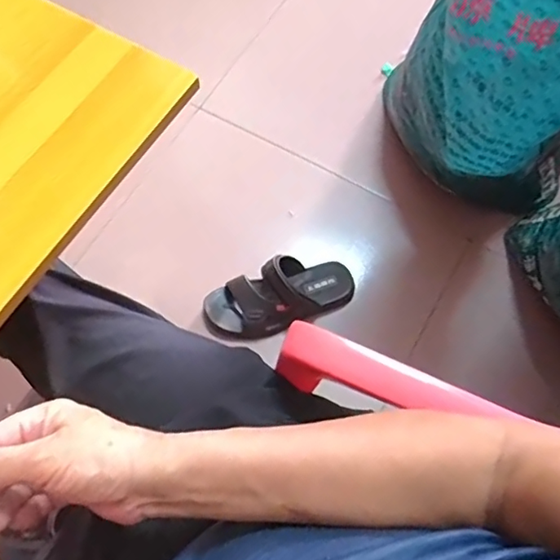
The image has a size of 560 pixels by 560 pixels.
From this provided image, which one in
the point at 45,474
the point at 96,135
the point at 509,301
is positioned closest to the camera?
the point at 45,474

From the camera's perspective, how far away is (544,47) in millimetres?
605

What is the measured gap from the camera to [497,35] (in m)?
0.625

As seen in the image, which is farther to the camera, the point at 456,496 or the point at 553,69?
the point at 553,69

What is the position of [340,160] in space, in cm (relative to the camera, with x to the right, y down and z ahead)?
(11.2, -22.1, 102.9)

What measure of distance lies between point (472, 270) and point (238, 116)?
54.8 centimetres

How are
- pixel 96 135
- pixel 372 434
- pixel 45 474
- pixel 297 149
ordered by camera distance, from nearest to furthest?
pixel 45 474 < pixel 372 434 < pixel 96 135 < pixel 297 149

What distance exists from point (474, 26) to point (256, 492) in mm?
564

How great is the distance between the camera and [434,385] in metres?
0.409

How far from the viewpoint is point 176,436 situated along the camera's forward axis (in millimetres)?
340

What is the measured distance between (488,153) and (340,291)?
1.062ft

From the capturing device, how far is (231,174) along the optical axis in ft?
3.427

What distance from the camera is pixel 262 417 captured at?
0.457 meters

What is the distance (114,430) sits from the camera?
13.32 inches

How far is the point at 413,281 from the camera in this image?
101.7cm

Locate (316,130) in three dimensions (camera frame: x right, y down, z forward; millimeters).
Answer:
(68, -278, 1034)

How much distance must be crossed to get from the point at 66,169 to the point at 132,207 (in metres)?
0.556

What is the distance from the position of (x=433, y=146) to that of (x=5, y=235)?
654mm

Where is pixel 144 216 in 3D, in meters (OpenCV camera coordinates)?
(-0.260, -0.121, 1.054)

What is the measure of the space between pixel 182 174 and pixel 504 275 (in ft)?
2.033

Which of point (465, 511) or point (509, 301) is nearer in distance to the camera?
point (465, 511)

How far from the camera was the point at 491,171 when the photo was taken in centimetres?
81.3

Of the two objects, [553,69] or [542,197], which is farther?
[542,197]
